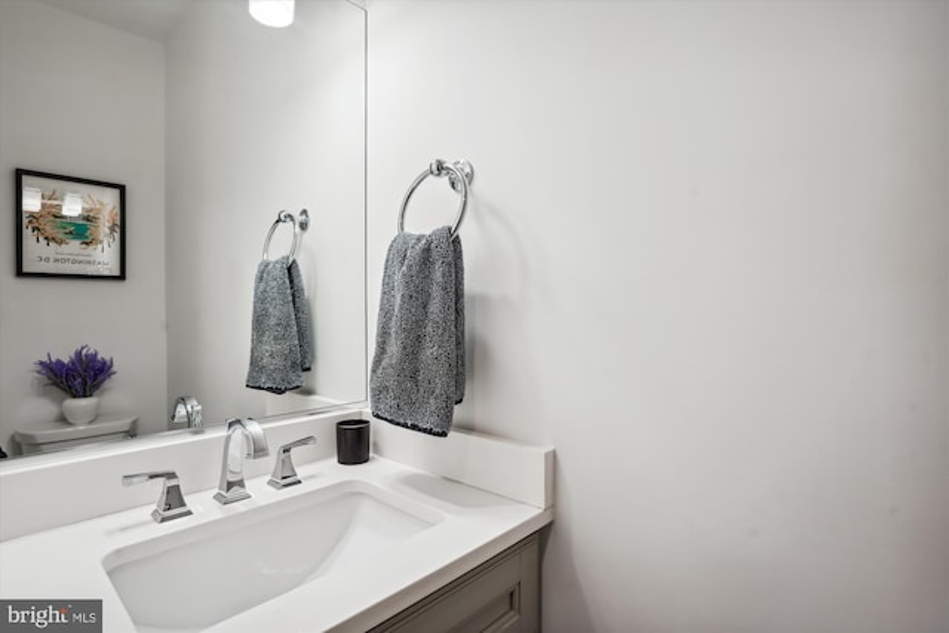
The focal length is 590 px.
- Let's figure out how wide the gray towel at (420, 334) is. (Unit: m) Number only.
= 0.144
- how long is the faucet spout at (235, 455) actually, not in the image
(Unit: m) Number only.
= 0.145
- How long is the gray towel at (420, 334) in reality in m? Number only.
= 0.323
